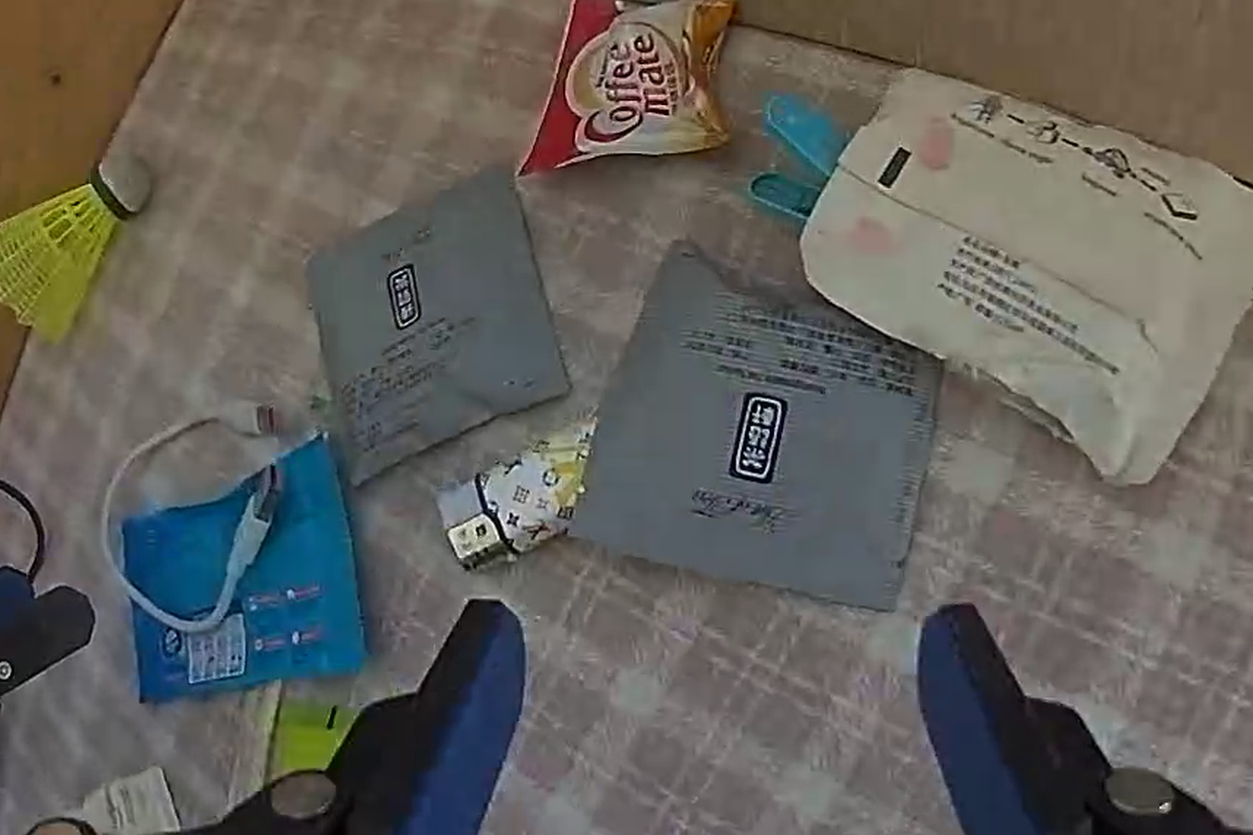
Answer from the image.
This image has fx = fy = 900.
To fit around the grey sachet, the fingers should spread 73 mm.
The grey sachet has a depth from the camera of 189 mm.
